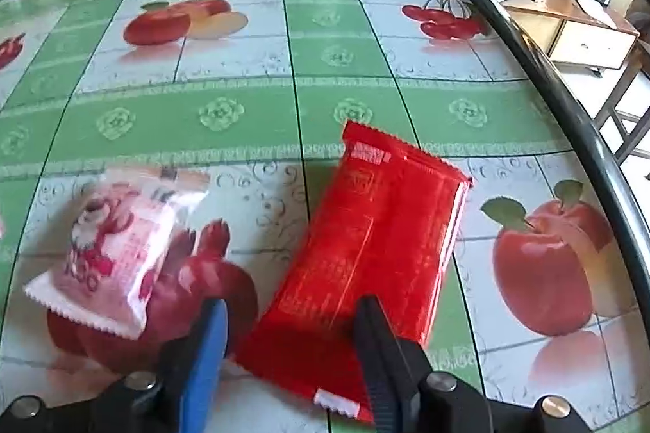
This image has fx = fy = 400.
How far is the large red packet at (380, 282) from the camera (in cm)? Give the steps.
Real size ~ 5.3 cm
Opposite edges: (300, 245), (436, 309)
Apparent size = sqrt((436 - 300)**2 + (309 - 245)**2) = 150 px
Distance from the camera = focal length * real size / apparent size = 400 * 5.3 / 150 = 14.1 cm
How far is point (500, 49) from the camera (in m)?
0.231
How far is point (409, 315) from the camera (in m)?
0.123
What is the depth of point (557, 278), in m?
0.143
